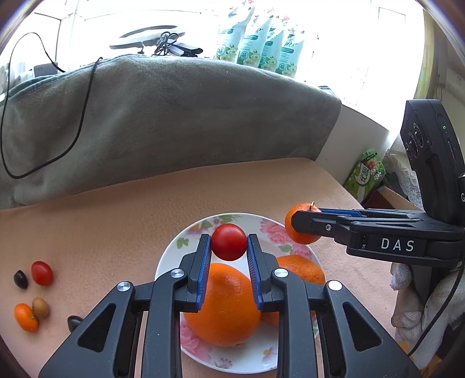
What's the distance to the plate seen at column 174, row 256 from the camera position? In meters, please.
Roughly 0.169 m.

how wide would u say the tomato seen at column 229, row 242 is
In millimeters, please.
Roughly 24 mm.

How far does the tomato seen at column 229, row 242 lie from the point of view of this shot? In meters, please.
Roughly 0.111 m.

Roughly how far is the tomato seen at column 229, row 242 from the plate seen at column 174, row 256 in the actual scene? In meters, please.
Roughly 0.086 m.

